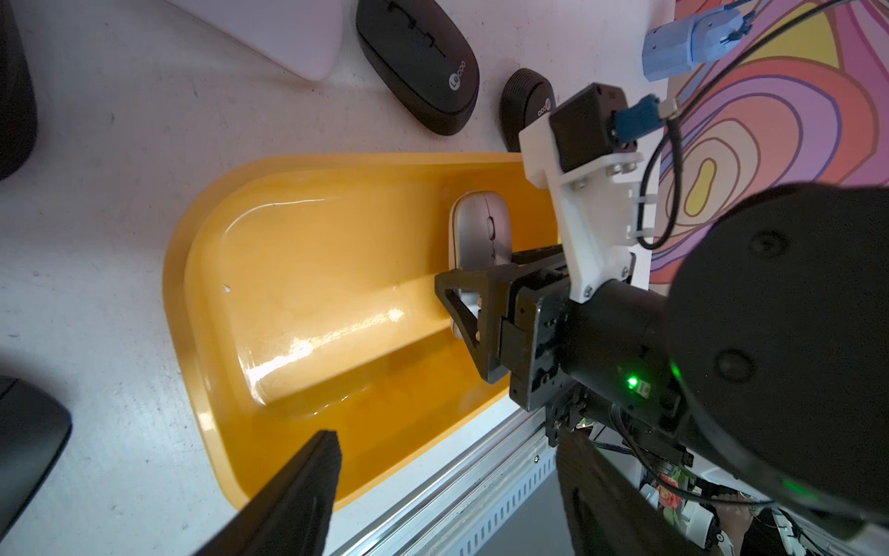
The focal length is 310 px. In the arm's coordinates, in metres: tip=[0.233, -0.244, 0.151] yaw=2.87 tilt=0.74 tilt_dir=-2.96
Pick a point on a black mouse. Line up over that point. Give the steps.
Black mouse: pixel (415, 47)
Going straight down, the gripper lands at: (309, 327)
Error right in the picture ≈ 0.065 m
Error up in the picture ≈ 0.160 m
Picture right, in the arm's axes = (cos(yaw), sin(yaw)) = (cos(2.87), sin(2.87)) = (-0.963, 0.268)
Picture up, in the arm's axes = (-sin(yaw), cos(yaw)) = (-0.268, -0.963)
Move = error right * picture right + error up * picture up = 0.065 * (-0.963, 0.268) + 0.160 * (-0.268, -0.963) = (-0.105, -0.137) m
Target = tip + move = (0.233, -0.244) + (-0.105, -0.137) = (0.128, -0.381) m
Distance to move = sqrt((-0.105)^2 + (-0.137)^2) = 0.173 m
Lined up to begin with (within 0.02 m)? 0.173 >= 0.02, so no
